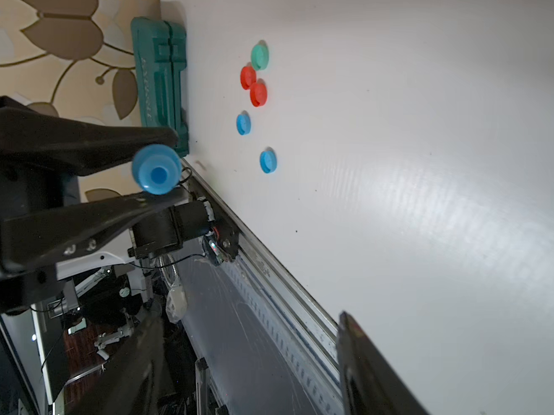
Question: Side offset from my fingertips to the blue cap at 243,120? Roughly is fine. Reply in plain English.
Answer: It's 1 centimetre to the left.

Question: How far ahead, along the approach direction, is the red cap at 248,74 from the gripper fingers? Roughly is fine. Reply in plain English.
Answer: 28 centimetres in the pointing direction.

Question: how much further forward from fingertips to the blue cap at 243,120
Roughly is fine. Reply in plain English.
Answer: Approx. 29 centimetres.

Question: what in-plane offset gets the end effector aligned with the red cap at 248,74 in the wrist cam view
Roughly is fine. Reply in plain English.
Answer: Go 0 centimetres to the left and 4 centimetres up.

